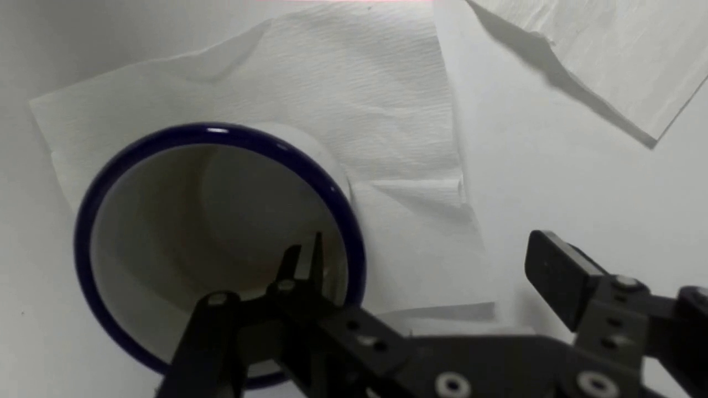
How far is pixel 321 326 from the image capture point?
9.1 centimetres

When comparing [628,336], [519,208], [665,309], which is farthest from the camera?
[519,208]

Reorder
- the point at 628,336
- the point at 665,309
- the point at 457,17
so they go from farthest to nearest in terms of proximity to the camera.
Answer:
the point at 457,17, the point at 665,309, the point at 628,336

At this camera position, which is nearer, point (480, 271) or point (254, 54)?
point (254, 54)

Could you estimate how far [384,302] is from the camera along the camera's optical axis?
8.30 inches

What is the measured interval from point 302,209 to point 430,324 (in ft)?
0.325

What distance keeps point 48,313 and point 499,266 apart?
258mm

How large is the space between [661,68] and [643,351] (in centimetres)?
15.5

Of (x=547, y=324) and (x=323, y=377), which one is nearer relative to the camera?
(x=323, y=377)

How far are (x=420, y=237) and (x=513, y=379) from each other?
0.400 feet

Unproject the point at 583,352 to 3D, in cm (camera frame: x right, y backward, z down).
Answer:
(4.8, -7.8, 3.2)

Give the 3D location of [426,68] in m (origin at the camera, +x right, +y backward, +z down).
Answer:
(0.036, -0.174, -0.060)

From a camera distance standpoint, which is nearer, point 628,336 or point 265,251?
point 628,336

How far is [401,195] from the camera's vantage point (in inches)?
7.40

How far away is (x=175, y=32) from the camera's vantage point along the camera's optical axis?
0.576ft

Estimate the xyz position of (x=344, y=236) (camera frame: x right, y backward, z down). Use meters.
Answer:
(-0.001, -0.117, 0.012)

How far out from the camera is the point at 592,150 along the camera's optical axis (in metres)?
0.187

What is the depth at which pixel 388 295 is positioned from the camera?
20.9 cm

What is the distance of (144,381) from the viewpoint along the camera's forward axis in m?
0.232

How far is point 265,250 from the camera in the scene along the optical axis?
0.202m

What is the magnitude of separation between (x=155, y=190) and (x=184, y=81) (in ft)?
0.192

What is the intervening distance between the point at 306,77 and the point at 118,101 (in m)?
0.093

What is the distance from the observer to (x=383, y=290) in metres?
0.208
